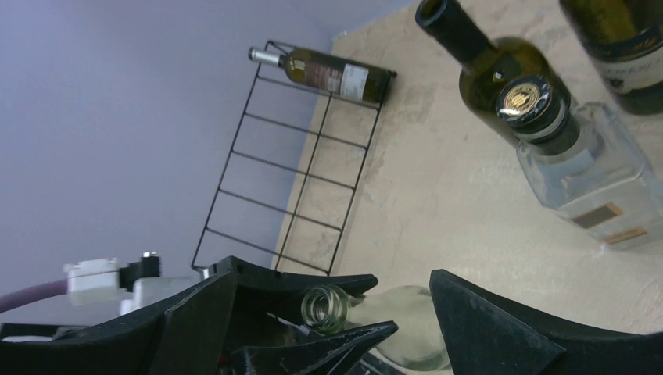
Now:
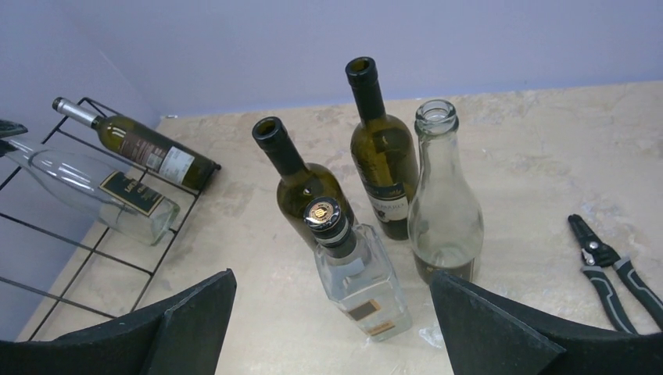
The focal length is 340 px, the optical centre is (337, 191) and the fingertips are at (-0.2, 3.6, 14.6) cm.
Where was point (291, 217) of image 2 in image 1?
[481, 112]
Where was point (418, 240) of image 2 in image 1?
out of view
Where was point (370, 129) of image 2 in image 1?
out of view
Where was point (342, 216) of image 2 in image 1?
[554, 98]
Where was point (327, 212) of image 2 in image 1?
[529, 97]
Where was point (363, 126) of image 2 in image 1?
out of view
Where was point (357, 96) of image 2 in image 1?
out of view
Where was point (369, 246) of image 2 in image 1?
[600, 132]
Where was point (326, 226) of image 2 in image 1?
[530, 116]
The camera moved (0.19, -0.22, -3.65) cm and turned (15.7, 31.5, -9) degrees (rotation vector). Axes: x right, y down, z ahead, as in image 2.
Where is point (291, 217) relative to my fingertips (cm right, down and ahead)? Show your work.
In image 1: (481, 112)
Lens distortion: small
With the camera's turn undone = (481, 112) rotated by (-15.7, -31.5, 9) degrees = (287, 218)
Shift in x = 287 - 291 = -4 px, too small to triangulate
Depth by eye ≈ 37.8 cm
Right of the camera = (x - centre x) * depth / focal length = (291 - 337) * 37.8 / 340 = -5.1 cm
Down from the camera = (y - centre y) * depth / focal length = (217 - 191) * 37.8 / 340 = 2.9 cm
Offset = (right, down, depth) - fingertips = (-5.1, 2.9, 37.8) - (-0.2, 3.6, 14.6) = (-4.9, -0.7, 23.2) cm
Between the fingers? no
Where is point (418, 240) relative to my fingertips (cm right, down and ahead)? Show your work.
In image 1: out of view, so can't triangulate
Depth by eye ≈ 37.0 cm
Right of the camera = (x - centre x) * depth / focal length = (418 - 337) * 37.0 / 340 = 8.8 cm
Down from the camera = (y - centre y) * depth / focal length = (240 - 191) * 37.0 / 340 = 5.3 cm
Offset = (right, down, depth) - fingertips = (8.8, 5.3, 37.0) - (-0.2, 3.6, 14.6) = (9.0, 1.7, 22.4) cm
Between the fingers? no
